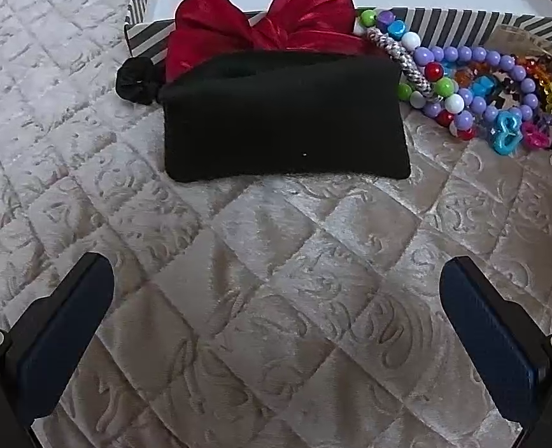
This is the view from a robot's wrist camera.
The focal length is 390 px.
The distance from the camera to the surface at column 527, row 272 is 144 mm.
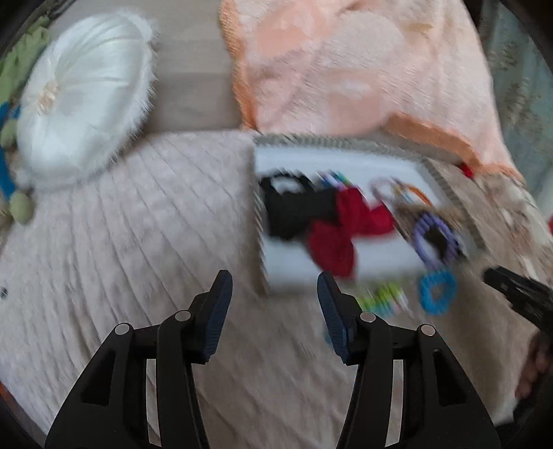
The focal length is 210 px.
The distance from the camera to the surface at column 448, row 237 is 210 mm.
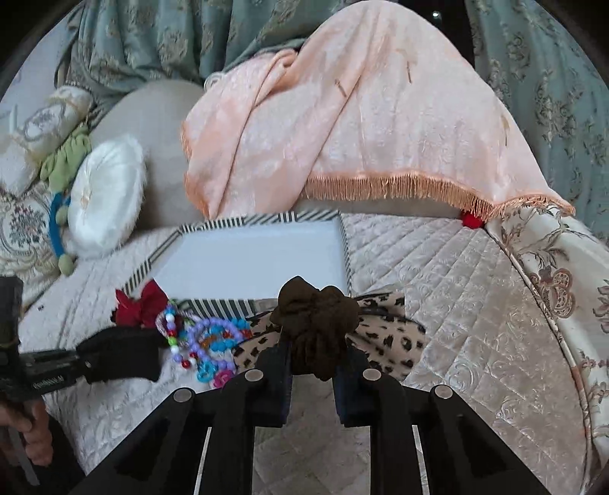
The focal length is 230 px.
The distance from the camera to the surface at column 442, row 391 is 61 mm.
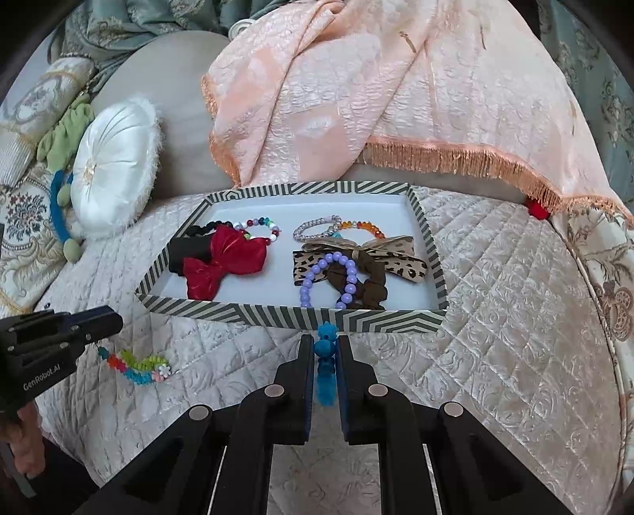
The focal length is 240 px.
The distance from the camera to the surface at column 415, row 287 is 235 mm.
